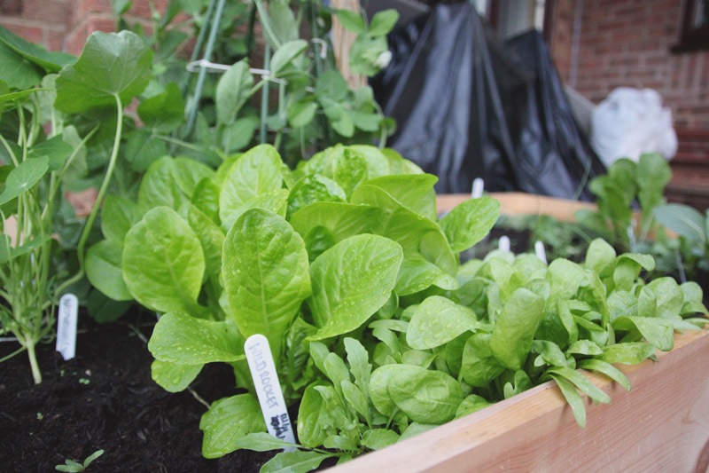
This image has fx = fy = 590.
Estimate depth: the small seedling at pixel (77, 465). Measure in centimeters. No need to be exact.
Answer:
48 centimeters.
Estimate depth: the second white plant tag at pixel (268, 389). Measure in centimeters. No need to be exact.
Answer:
49 centimeters.
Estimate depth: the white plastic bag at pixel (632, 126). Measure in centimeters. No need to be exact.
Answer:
229 centimeters.
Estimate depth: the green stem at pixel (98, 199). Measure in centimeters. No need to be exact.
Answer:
63 centimeters.
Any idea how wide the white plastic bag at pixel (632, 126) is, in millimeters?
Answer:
322 millimeters.
